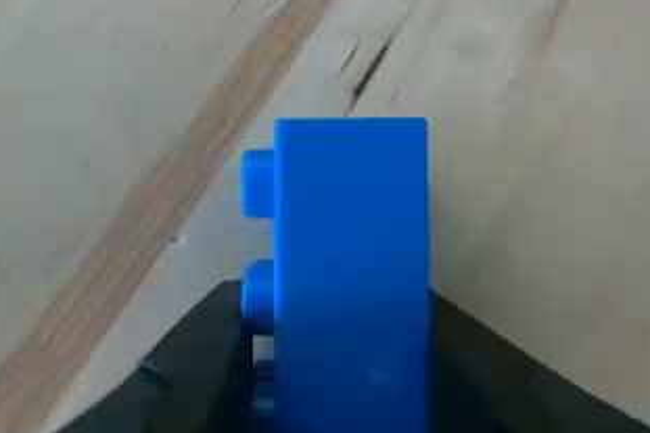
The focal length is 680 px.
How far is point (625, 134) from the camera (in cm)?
11.3
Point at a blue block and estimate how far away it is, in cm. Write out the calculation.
Pixel: (343, 174)
Edges: (275, 344), (429, 341)
Size in the image = √((429 - 275)² + (344 - 341)²) = 154 px
Real size ≈ 1.9 cm
Depth = focal length × real size / size in the image = 680 × 1.9 / 154 = 8.4 cm
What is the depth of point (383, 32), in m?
0.12
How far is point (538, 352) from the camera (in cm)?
11.3
